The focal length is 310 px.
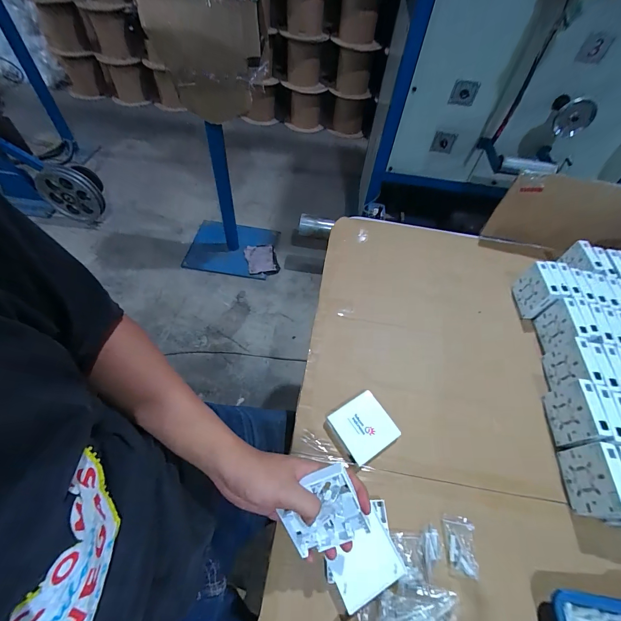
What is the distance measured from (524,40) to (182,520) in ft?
5.277

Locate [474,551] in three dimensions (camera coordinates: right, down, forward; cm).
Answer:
(22.3, 32.6, 42.1)

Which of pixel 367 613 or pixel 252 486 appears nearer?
pixel 252 486

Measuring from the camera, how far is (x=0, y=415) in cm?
19.7

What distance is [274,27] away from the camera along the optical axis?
6.724 feet

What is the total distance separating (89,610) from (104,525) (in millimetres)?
52

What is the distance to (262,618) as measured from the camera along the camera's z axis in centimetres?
37.1

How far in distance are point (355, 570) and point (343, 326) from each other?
37.3 cm

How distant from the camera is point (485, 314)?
0.650 m

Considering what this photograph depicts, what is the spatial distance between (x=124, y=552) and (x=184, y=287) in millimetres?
1406

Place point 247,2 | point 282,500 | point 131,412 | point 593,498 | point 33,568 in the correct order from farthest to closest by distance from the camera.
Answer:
point 247,2
point 593,498
point 131,412
point 282,500
point 33,568

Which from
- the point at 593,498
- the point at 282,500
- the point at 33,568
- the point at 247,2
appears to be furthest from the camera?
the point at 247,2

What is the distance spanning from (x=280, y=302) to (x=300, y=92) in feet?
5.742

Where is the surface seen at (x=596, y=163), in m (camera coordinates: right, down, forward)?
(1.209, -0.621, 1.312)

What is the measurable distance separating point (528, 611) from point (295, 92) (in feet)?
9.366

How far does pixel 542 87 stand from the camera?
3.630 feet

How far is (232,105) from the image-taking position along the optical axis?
3.606 ft

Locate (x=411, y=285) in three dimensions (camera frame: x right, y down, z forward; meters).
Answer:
(0.223, -0.056, 0.687)

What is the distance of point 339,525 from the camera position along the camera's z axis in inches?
14.05

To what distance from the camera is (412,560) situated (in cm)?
40.6

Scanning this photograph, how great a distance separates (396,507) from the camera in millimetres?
445

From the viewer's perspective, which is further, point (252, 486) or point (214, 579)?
point (214, 579)
